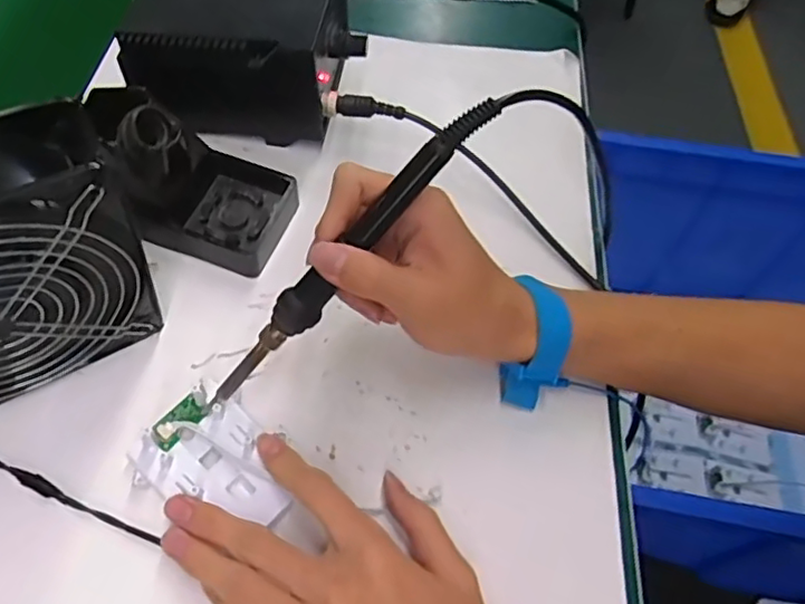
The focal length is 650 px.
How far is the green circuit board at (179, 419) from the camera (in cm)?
35.0
